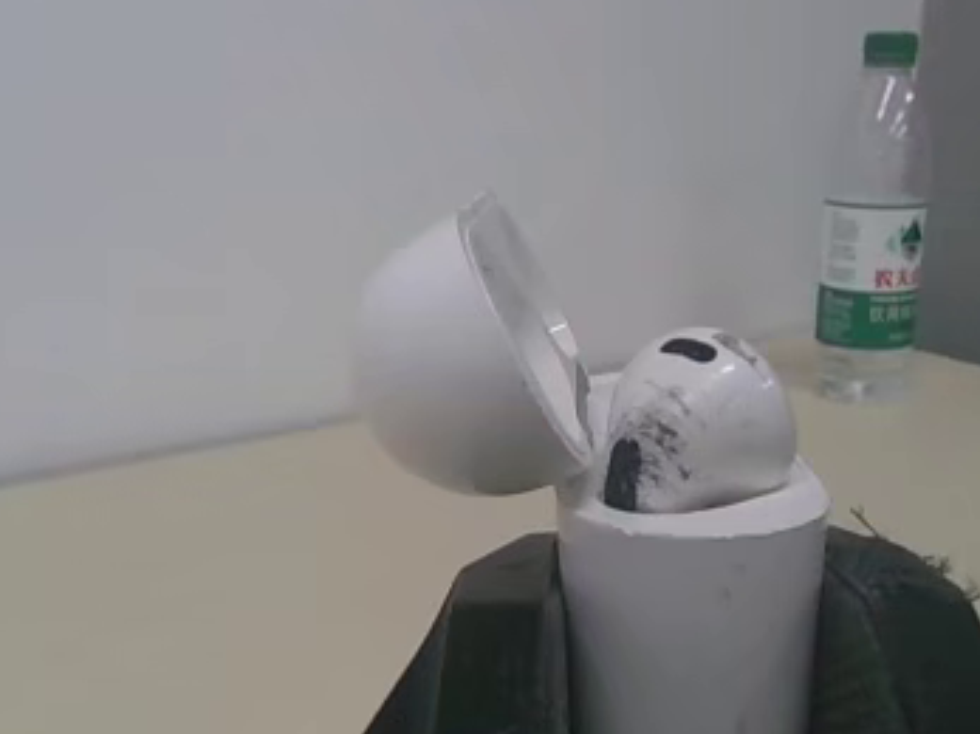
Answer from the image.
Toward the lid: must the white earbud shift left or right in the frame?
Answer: left
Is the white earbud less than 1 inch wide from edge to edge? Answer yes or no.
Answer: yes
